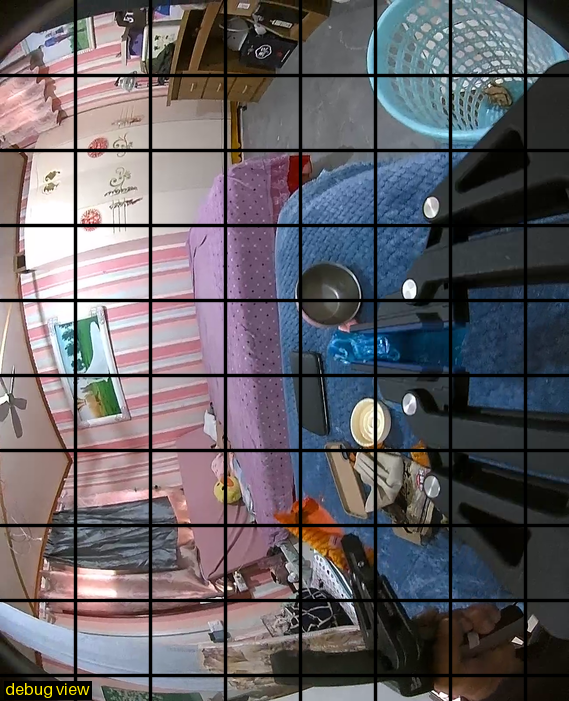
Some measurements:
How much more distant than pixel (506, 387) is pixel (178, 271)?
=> Approx. 2.45 m.
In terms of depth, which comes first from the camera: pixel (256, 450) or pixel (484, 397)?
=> Pixel (484, 397).
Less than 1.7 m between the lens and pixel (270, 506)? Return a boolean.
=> True
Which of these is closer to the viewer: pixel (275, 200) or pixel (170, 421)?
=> Pixel (275, 200).
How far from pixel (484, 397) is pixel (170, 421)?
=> Approx. 3.26 m.
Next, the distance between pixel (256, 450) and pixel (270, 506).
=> Approx. 0.41 m.
